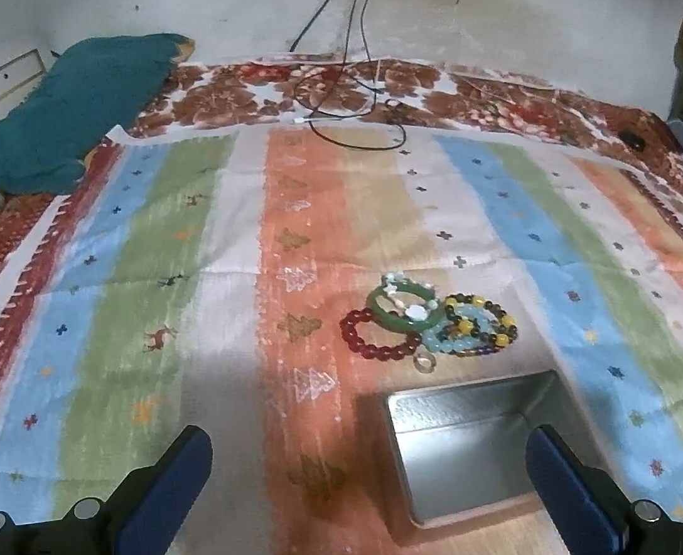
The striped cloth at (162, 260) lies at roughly 42 cm from the camera.
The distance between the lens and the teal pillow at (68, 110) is 59 cm.
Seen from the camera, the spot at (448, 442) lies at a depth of 28 cm.
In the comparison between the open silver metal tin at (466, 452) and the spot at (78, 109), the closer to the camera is the open silver metal tin at (466, 452).
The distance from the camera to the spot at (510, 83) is 94 cm.
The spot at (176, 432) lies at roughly 27 cm from the camera.
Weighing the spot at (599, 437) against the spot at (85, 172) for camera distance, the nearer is the spot at (599, 437).
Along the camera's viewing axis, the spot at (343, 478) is 25 cm out.
